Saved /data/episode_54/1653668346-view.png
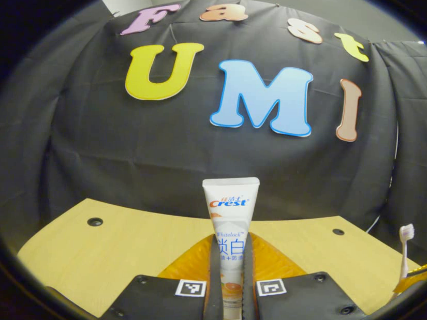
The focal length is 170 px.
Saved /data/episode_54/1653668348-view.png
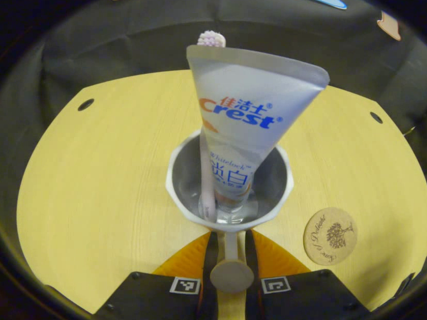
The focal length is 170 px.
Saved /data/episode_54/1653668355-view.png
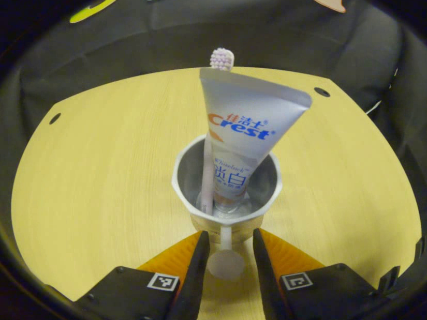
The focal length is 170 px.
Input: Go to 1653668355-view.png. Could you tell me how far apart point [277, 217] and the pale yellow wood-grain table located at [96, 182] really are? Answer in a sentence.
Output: As the crow flies, point [277, 217] to the pale yellow wood-grain table located at [96, 182] is 33.2 cm.
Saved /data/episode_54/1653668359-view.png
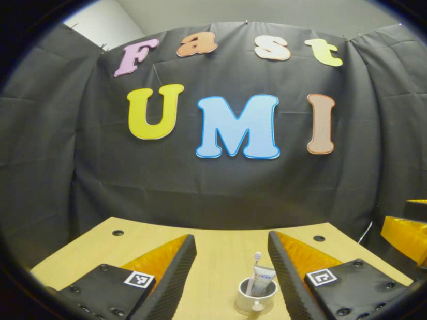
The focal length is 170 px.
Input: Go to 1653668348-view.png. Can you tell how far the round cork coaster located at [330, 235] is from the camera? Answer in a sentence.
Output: The round cork coaster located at [330, 235] is at a depth of 16.9 cm.
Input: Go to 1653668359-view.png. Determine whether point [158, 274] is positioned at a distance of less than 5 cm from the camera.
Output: no
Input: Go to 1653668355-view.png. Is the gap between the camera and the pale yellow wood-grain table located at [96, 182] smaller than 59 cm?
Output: yes
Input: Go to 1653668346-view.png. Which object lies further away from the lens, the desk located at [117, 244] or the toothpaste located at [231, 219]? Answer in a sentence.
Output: Comparing how far the desk located at [117, 244] and the toothpaste located at [231, 219] are from the camera, the farther is the desk.
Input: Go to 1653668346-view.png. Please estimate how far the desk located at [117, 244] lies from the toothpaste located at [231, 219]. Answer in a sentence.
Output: The desk located at [117, 244] and the toothpaste located at [231, 219] sit about 45.5 cm from each other.
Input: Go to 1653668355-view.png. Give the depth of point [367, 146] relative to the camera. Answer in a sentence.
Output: Relative to the camera, point [367, 146] sits at a depth of 28.0 cm.
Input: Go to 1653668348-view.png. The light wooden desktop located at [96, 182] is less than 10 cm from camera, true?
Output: no
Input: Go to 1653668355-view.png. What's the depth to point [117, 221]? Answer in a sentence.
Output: The z-distance from the camera to point [117, 221] is 22.8 cm.
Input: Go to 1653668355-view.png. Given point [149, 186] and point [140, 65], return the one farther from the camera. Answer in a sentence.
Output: When point [149, 186] and point [140, 65] are compared by camera distance, the farther is point [140, 65].
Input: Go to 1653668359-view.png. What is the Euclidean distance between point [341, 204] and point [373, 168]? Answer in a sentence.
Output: Point [341, 204] and point [373, 168] are 25.3 cm apart.
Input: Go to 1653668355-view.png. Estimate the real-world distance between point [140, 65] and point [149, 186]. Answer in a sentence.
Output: A straight line from point [140, 65] to point [149, 186] would be 42.7 cm long.
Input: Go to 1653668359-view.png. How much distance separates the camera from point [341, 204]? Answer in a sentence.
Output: Judging by eye, point [341, 204] is 55.9 cm from the camera.
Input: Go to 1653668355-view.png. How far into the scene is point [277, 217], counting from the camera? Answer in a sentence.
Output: Relative to the camera, point [277, 217] sits at a depth of 21.7 cm.
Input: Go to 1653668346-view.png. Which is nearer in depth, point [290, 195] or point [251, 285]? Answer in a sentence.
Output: In the depth comparison of point [290, 195] and point [251, 285], the closer one is point [251, 285].
